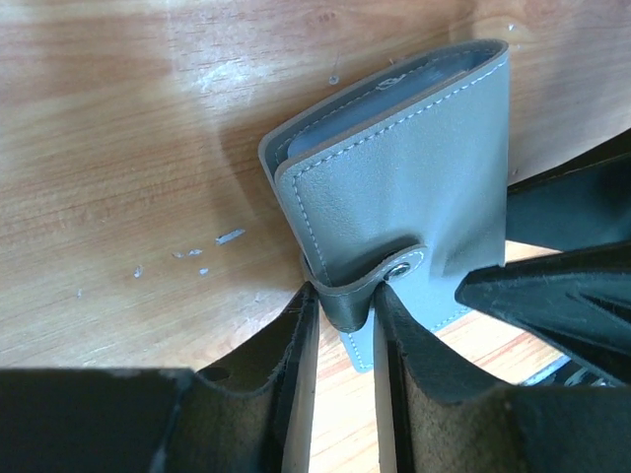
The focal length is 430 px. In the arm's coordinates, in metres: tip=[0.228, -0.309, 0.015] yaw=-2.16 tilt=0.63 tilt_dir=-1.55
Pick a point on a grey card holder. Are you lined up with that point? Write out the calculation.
Grey card holder: pixel (384, 163)
Going straight down, the gripper lands at: (331, 275)
Gap right in the image ≈ 0.002 m
Gap up in the image ≈ 0.052 m
Image right, in the arm's axes = (cos(yaw), sin(yaw)) = (cos(-2.16), sin(-2.16)) = (-0.556, -0.831)
Image up, in the arm's axes = (-sin(yaw), cos(yaw)) = (0.831, -0.556)
Move = gap right × image right + gap up × image up = 0.002 × (-0.556, -0.831) + 0.052 × (0.831, -0.556) = (0.042, -0.031) m
New position = tip + move = (0.228, -0.309) + (0.042, -0.031) = (0.270, -0.340) m
Distance to move = √(0.042² + (-0.031)²) = 0.052 m
Lined up (within 0.02 m)? 0.052 ≥ 0.02, so no
